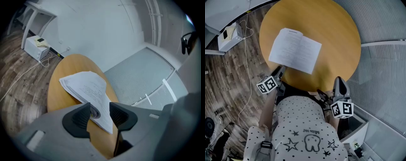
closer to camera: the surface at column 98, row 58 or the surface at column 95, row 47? the surface at column 95, row 47
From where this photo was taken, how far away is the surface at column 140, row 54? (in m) 1.1 m
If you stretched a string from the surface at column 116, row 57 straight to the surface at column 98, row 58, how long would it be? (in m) 0.6 m
